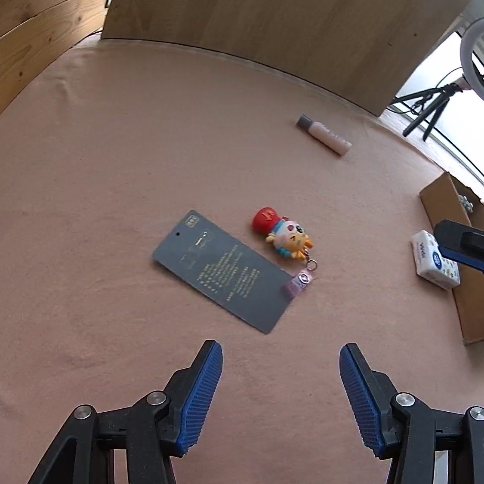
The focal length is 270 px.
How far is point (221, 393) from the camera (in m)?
0.145
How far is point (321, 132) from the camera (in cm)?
28.3
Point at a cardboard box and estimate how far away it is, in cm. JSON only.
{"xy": [474, 296], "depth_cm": 28.5}
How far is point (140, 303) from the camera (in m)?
0.142
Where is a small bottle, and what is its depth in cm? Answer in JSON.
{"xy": [316, 129], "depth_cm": 28.2}
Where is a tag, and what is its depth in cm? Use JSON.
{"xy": [295, 287], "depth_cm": 19.3}
